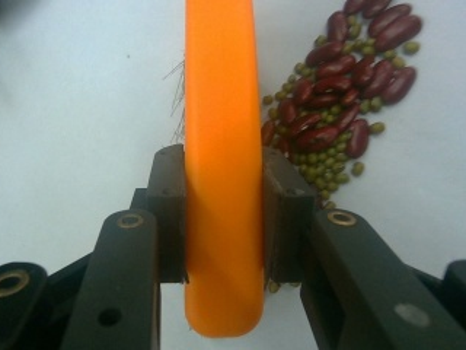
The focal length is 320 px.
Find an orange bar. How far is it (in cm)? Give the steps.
Position in the image: (224, 289)
Edges: (185, 168), (261, 168)
Span in pixels = 261 - 185 = 76 px
Real span ≈ 2.1 cm
Depth = focal length · real span / span in pixels = 320 · 2.1 / 76 = 8.8 cm
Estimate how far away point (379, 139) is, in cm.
12.1
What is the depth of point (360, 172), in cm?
12.2
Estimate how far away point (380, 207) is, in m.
0.12
